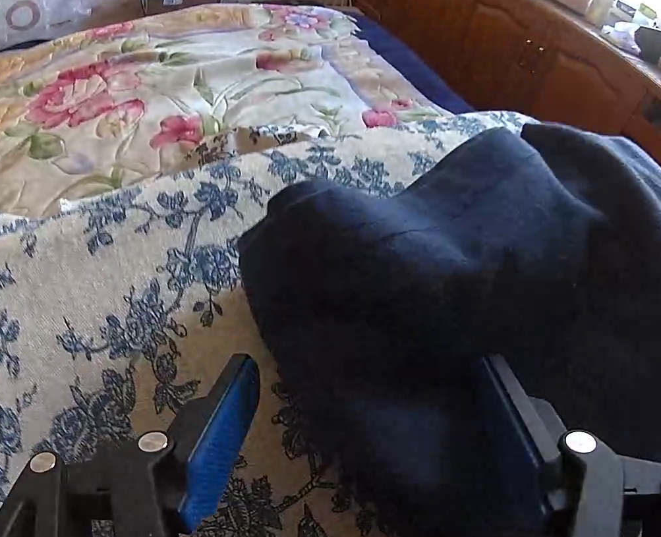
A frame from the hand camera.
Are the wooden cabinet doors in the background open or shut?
Shut
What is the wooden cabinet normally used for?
Storing things
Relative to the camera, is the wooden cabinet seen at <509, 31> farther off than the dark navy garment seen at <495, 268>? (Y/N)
Y.
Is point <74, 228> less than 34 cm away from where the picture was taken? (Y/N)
Y.
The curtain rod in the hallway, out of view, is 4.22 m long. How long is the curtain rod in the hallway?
4.22 m
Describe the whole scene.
A dark navy cloth lies rumpled on a pale fabric printed with blue flowers, with two black and blue gripper fingers in front of it. Behind it is bedding with large pink flowers and green leaves. Wooden cabinets with items on top stand at the upper right.
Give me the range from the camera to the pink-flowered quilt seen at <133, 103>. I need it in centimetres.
65.2
